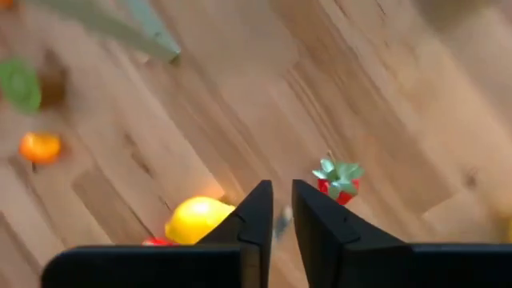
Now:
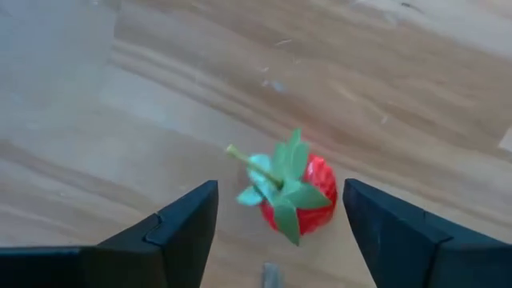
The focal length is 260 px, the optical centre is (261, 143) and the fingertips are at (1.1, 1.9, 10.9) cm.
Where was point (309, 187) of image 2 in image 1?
[352, 186]
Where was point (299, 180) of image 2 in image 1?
[349, 181]
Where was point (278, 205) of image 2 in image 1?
[333, 184]
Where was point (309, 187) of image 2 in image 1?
[352, 186]
